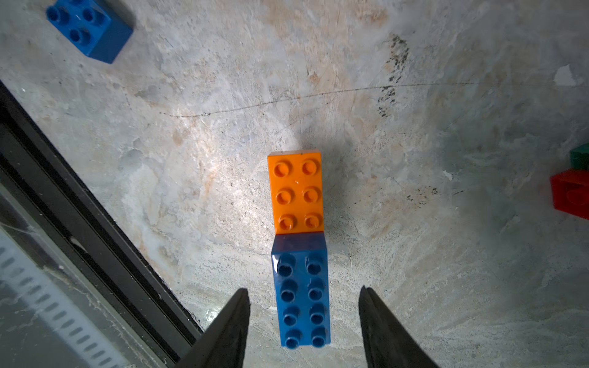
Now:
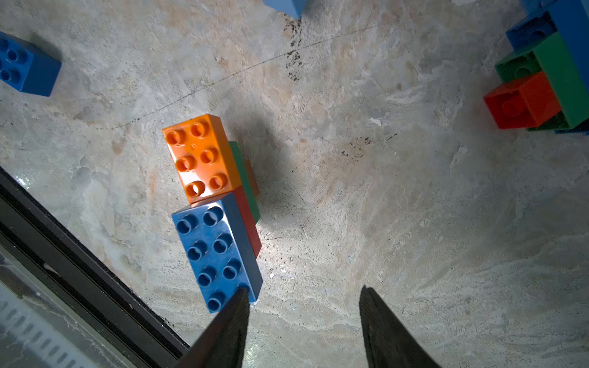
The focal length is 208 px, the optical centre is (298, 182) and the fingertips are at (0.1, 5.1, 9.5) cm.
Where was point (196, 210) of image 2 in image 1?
[297, 254]
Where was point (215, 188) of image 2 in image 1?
[309, 227]
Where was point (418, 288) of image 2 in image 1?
[438, 328]
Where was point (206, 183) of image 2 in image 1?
[300, 220]
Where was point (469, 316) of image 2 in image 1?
[473, 359]
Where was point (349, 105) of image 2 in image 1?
[428, 154]
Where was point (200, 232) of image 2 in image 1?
[299, 277]
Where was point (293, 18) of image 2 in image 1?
[399, 53]
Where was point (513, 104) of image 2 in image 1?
[581, 195]
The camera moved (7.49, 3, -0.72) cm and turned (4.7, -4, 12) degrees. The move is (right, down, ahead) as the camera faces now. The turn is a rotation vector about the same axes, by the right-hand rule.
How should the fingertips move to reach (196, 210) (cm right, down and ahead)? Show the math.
Match in image 1: (297, 254)
Lens distortion: small
Corrected for the turn = (297, 254) rotated by (-4.7, 4, -12) degrees = (329, 271)
Disparity in x = 329 - 196 = 133 px
Pixels from centre = 329 - 298 = 31 px
Depth = (focal length * move right - pixels from centre * move ahead) / disparity = (208 * 7.49 - 31 * (-0.72)) / 133 = (1557.92 - (-22.32)) / 133 = 1580.24 / 133 = 11.9 cm
Right of the camera = (x - centre x) * depth / focal length = (196 - 298) * 11.9 / 208 = -5.8 cm
Down from the camera = (y - centre y) * depth / focal length = (210 - 182) * 11.9 / 208 = 1.6 cm
Offset = (right, down, depth) - fingertips = (-5.8, 1.6, 11.9) - (0.1, 5.1, 9.5) = (-5.9, -3.5, 2.4) cm
Between the fingers? no
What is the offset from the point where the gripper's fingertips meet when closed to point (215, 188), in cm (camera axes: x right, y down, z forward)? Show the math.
Match in image 1: (309, 227)
Lens distortion: small
Corrected for the turn = (309, 227) rotated by (-4.7, 4, -12) degrees = (335, 241)
Disparity in x = 335 - 215 = 120 px
Pixels from centre = 335 - 298 = 37 px
Depth = (focal length * move right - pixels from centre * move ahead) / disparity = (208 * 7.49 - 37 * (-0.72)) / 120 = (1557.92 - (-26.64)) / 120 = 1584.56 / 120 = 13.2 cm
Right of the camera = (x - centre x) * depth / focal length = (215 - 298) * 13.2 / 208 = -5.3 cm
Down from the camera = (y - centre y) * depth / focal length = (188 - 182) * 13.2 / 208 = 0.4 cm
Offset = (right, down, depth) - fingertips = (-5.3, 0.4, 13.2) - (0.1, 5.1, 9.5) = (-5.4, -4.7, 3.7) cm
Between the fingers? no
